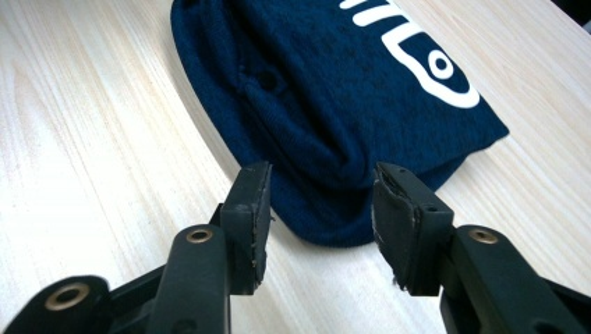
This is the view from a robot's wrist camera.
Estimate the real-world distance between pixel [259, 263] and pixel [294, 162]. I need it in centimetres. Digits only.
9
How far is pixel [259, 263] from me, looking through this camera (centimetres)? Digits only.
8
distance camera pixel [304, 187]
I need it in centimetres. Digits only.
18
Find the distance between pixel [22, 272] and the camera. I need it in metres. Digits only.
0.14
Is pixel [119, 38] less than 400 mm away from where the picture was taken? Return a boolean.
true
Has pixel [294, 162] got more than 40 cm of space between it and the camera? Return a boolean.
false
